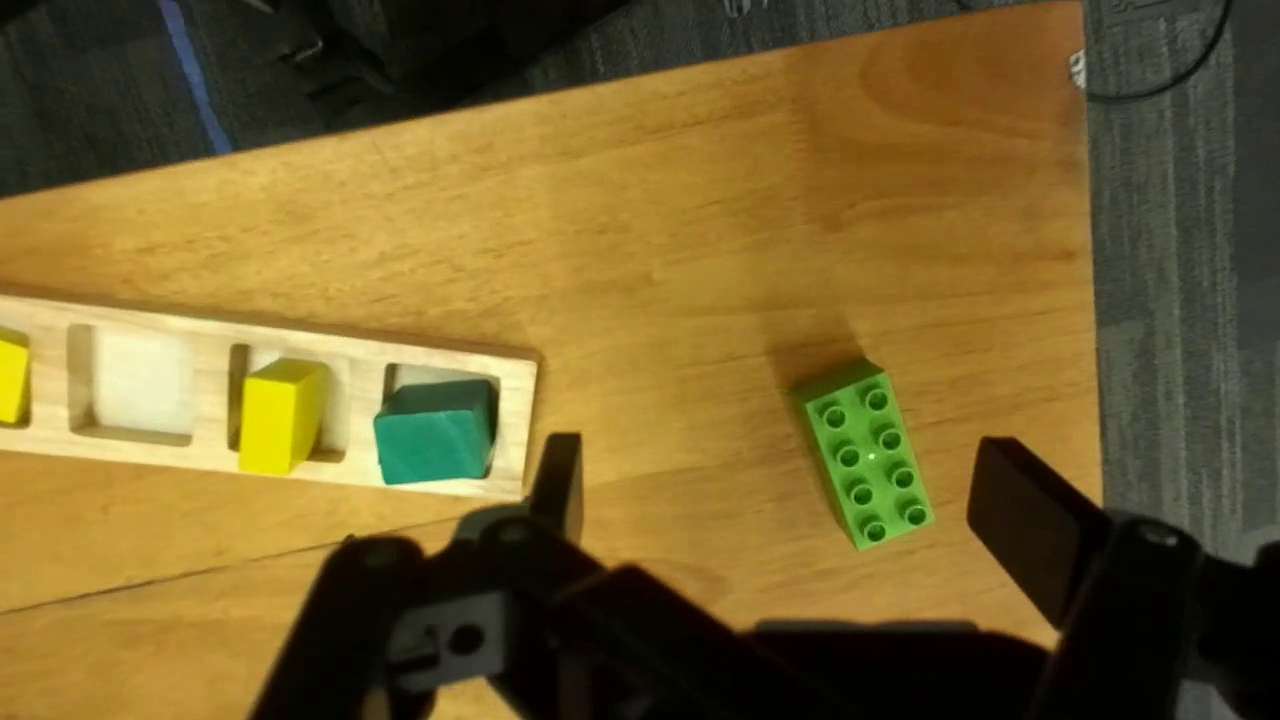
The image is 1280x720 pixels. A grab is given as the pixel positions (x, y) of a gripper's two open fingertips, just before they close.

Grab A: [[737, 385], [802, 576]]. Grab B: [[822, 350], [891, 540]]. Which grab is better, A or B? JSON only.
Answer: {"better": "B", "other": "misses"}

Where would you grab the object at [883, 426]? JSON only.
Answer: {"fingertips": [[787, 477], [921, 424]]}

